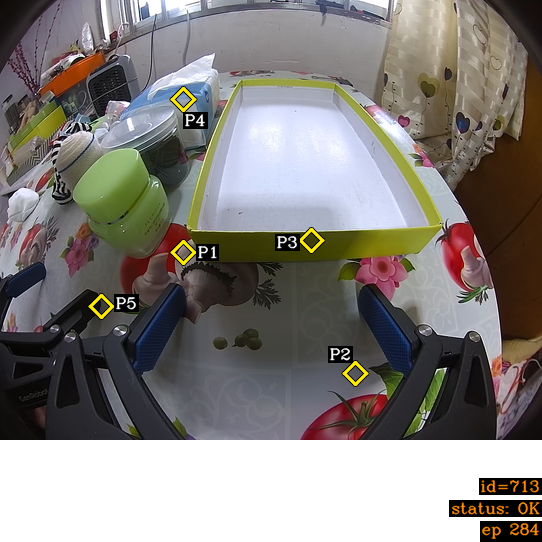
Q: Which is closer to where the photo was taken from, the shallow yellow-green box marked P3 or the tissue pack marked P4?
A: the shallow yellow-green box
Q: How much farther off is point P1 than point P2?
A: 4.4cm
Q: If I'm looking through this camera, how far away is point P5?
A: 10.2cm
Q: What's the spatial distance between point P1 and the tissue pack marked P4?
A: 13.4cm
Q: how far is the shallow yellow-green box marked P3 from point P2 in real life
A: 7.7cm
